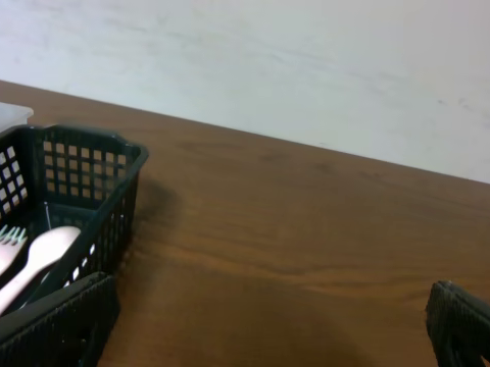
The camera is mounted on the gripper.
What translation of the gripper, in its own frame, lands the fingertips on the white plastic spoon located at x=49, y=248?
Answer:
left by 19.1 cm, down by 9.9 cm and forward by 16.1 cm
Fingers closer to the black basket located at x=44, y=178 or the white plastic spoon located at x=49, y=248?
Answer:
the white plastic spoon
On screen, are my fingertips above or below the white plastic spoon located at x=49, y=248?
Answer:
below
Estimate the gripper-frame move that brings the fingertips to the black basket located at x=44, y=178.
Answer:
left by 22.9 cm, down by 6.4 cm and forward by 23.0 cm
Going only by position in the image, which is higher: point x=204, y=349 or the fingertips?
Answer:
the fingertips
